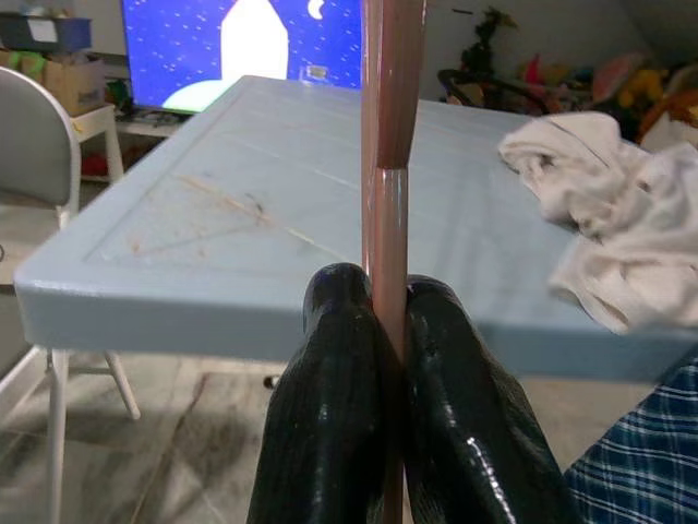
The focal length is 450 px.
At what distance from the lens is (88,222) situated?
307 mm

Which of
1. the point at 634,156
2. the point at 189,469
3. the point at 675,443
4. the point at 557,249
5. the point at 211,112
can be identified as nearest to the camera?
the point at 675,443

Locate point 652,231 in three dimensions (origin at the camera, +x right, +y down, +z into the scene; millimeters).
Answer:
(239, -24, 349)

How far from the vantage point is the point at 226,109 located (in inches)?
25.52

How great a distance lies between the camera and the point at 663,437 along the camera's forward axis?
11.32 inches

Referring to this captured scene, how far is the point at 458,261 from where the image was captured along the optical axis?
33.4cm

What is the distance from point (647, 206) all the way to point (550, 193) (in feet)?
0.326

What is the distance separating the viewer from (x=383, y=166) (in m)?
0.081

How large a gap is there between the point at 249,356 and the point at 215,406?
0.966 m

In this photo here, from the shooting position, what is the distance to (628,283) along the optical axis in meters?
0.307

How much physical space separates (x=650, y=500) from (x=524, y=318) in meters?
0.156

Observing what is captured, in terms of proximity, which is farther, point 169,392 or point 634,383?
point 169,392

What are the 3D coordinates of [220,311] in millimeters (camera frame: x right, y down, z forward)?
(-74, 28, 249)

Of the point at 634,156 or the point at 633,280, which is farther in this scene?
the point at 634,156

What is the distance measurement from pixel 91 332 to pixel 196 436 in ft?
2.981

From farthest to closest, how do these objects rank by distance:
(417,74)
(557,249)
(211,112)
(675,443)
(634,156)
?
1. (211,112)
2. (634,156)
3. (557,249)
4. (675,443)
5. (417,74)

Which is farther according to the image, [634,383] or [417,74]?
[634,383]

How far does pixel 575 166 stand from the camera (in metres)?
0.470

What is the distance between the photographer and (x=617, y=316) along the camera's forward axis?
0.937 feet

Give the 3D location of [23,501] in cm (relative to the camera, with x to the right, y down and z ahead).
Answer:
(-63.8, 46.3, 85.6)

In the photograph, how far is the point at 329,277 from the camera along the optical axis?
9.0 centimetres

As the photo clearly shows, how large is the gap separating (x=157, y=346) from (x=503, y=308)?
0.697ft
